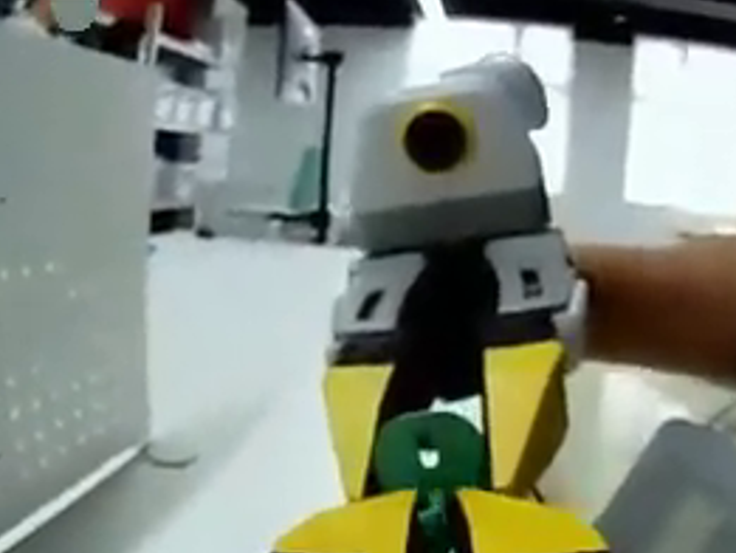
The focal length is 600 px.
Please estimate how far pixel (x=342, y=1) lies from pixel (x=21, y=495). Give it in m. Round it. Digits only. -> 5.8
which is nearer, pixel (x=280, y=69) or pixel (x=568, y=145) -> pixel (x=280, y=69)
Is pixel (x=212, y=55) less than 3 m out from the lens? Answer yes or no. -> No.
